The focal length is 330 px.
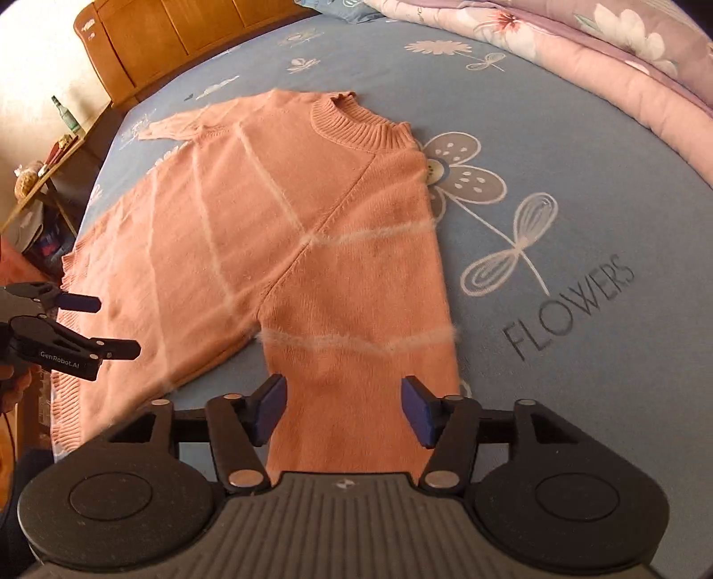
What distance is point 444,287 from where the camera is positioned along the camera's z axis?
0.22 metres

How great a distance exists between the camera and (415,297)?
8.49 inches

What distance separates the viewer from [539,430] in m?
0.08

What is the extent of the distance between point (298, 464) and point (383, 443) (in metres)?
0.05

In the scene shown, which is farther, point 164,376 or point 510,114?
point 510,114

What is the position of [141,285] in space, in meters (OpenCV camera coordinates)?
(-0.228, -0.025, 0.309)

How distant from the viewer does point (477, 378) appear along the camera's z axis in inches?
7.31

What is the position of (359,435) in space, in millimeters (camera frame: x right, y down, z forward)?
(5, 75, 185)

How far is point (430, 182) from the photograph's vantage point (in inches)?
10.55

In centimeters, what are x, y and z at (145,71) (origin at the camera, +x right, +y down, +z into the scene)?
(-85.3, -98.2, 91.1)

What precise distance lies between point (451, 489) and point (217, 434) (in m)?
0.06

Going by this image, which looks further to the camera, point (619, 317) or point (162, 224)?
point (162, 224)

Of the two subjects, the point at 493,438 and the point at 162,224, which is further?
the point at 162,224

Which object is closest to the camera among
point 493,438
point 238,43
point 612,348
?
point 493,438

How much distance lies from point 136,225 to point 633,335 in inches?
21.70

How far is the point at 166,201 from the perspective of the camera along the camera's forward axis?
37.6 centimetres

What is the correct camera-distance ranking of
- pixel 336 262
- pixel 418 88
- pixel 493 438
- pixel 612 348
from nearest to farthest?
pixel 493 438 → pixel 612 348 → pixel 336 262 → pixel 418 88

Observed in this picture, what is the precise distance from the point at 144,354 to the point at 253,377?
0.13m

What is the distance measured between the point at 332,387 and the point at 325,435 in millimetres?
31

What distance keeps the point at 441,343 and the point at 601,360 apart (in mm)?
110

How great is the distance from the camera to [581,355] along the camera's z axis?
0.562ft

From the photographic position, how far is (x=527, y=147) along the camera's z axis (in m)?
0.27

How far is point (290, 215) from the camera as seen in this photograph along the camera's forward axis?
0.28 m
